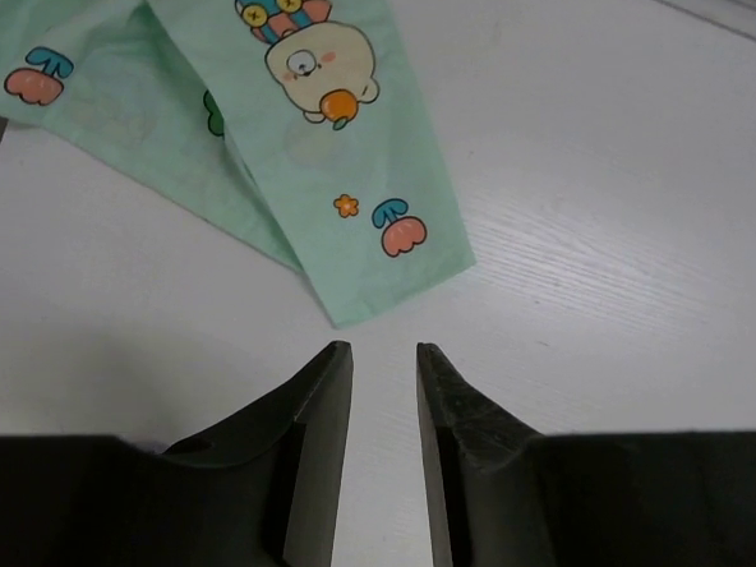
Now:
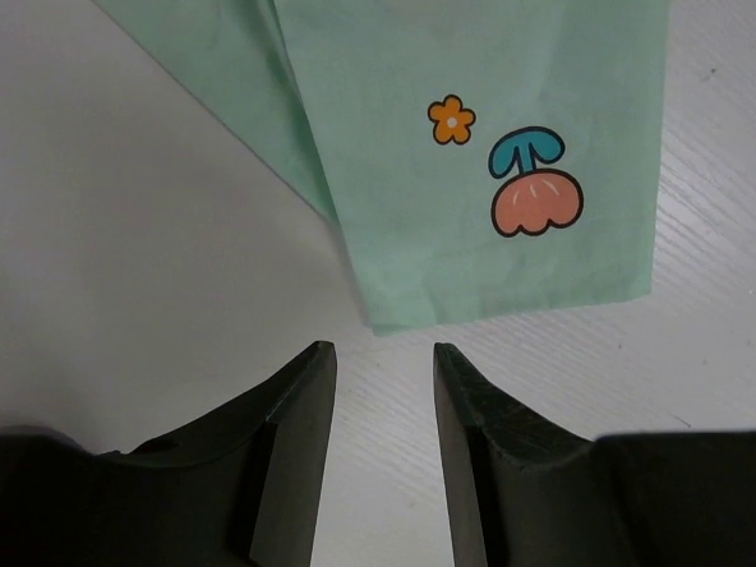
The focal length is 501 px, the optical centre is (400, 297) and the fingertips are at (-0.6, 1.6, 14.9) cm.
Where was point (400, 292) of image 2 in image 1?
[347, 300]
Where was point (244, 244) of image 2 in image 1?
[254, 294]
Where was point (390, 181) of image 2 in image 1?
[324, 243]
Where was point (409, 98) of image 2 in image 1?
[322, 200]
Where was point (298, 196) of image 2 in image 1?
[278, 263]
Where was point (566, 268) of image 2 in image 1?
[430, 263]
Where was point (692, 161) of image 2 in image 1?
[479, 195]
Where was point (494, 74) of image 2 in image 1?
[361, 179]
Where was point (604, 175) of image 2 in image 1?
[431, 212]
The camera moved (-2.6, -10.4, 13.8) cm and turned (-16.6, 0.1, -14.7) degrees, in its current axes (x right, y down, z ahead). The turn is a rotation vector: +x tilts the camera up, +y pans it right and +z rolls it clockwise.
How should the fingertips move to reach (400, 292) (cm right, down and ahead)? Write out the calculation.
Same point in image 1: (347, 300)
Lens distortion: small
Corrected for the turn = (347, 300) rotated by (16.6, -0.1, 14.7) degrees = (364, 138)
Disparity in y = 138 - 292 = -154 px
Pixels from centre = 138 - 297 = -159 px
Depth = (focal length * move down - pixels from centre * move ahead) / disparity = (501 * (-10.4) - (-159) * 13.8) / (-154) = (-5210.4 - (-2194.2)) / (-154) = -3016.2 / (-154) = 19.6 cm
Right of the camera = (x - centre x) * depth / focal length = (400 - 400) * 19.6 / 501 = 0.0 cm
Down from the camera = (y - centre y) * depth / focal length = (292 - 297) * 19.6 / 501 = -0.2 cm
Offset = (right, down, depth) - fingertips = (0.0, -0.2, 19.6) - (-0.6, 1.6, 14.9) = (0.6, -1.8, 4.7) cm
Between the fingers? no
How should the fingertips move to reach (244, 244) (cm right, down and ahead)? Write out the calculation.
Same point in image 1: (254, 294)
Lens distortion: small
Corrected for the turn = (254, 294) rotated by (16.6, -0.1, 14.7) degrees = (270, 106)
Disparity in y = 106 - 244 = -138 px
Pixels from centre = 106 - 297 = -191 px
Depth = (focal length * move down - pixels from centre * move ahead) / disparity = (501 * (-10.4) - (-191) * 13.8) / (-138) = (-5210.4 - (-2635.8)) / (-138) = -2574.6 / (-138) = 18.7 cm
Right of the camera = (x - centre x) * depth / focal length = (244 - 400) * 18.7 / 501 = -5.8 cm
Down from the camera = (y - centre y) * depth / focal length = (244 - 297) * 18.7 / 501 = -2.0 cm
Offset = (right, down, depth) - fingertips = (-5.8, -2.0, 18.7) - (-0.6, 1.6, 14.9) = (-5.2, -3.6, 3.8) cm
Between the fingers? no
